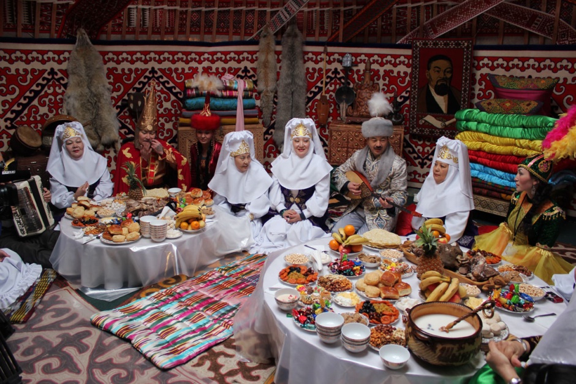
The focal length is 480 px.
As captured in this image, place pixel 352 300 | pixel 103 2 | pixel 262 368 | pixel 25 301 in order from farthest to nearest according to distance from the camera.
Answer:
pixel 103 2
pixel 25 301
pixel 262 368
pixel 352 300

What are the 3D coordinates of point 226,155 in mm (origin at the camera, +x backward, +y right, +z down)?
(-5918, -752, -445)

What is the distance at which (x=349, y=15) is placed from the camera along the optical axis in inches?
334

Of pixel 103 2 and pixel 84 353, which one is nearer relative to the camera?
pixel 84 353

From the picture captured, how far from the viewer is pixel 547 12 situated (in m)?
7.31

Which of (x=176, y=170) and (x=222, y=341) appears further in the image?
(x=176, y=170)

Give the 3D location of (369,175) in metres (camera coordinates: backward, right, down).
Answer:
(-5.89, 0.99, -0.20)

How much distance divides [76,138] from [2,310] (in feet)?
7.31

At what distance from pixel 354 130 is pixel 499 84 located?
88.0 inches

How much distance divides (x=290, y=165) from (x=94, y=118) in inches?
147

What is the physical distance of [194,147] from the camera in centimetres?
710

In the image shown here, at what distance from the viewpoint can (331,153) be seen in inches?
319

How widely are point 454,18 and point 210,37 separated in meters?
4.17

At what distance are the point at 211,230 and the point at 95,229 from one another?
1.14m

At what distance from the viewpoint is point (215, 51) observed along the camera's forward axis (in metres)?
8.49

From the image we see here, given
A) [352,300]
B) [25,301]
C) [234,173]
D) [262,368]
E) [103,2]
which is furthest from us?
[103,2]

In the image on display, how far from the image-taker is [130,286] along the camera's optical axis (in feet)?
16.1

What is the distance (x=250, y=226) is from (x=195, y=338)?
6.36 feet

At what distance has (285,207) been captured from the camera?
5.90m

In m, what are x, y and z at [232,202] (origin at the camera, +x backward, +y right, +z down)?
(-5.89, -0.67, 0.13)

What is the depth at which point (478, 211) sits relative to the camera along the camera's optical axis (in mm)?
7445

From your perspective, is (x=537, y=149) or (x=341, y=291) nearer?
(x=341, y=291)

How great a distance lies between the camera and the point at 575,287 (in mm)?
2078
